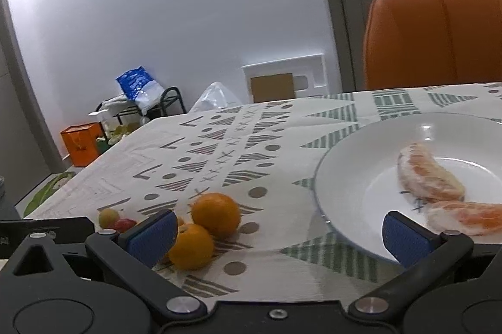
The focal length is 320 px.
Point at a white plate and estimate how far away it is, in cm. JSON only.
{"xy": [500, 165], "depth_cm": 24.0}
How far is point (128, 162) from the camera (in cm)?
45.2
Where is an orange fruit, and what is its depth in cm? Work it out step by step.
Location: (215, 211)
Edge pixels: (196, 199), (237, 226)
Span in the image = sqrt((237 - 196)^2 + (226 - 199)^2) = 49 px
True span ≈ 4.2 cm
Depth = focal length * true span / span in the image = 320 * 4.2 / 49 = 27.4 cm
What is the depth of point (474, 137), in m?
0.271
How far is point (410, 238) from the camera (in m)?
0.103
